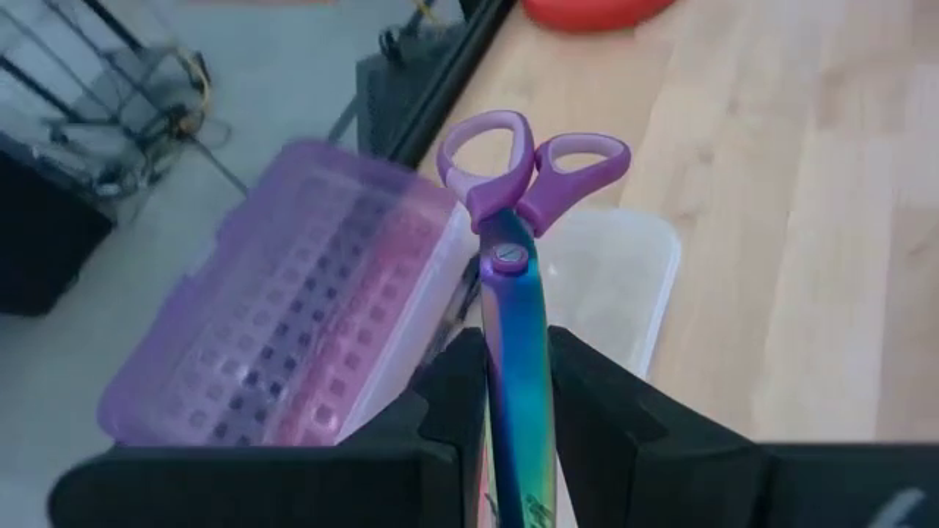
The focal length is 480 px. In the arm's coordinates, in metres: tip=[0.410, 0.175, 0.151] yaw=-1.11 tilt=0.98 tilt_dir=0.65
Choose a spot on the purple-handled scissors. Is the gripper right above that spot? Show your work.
Purple-handled scissors: pixel (517, 264)
Where the gripper would land: (517, 350)
Error right in the image: about 0.002 m
Error up in the image: about 0.020 m
Image right, in the arm's axes = (cos(yaw), sin(yaw)) = (cos(-1.11), sin(-1.11)) = (0.445, -0.896)
Image up, in the arm's axes = (-sin(yaw), cos(yaw)) = (0.896, 0.445)
Move = error right * image right + error up * image up = 0.002 * (0.445, -0.896) + 0.020 * (0.896, 0.445) = (0.019, 0.007) m
New position = tip + move = (0.410, 0.175) + (0.019, 0.007) = (0.429, 0.182) m
Distance to move = sqrt(0.019^2 + 0.007^2) = 0.02025 m
Lined up (within 0.02 m)? 0.02025 >= 0.02, so no
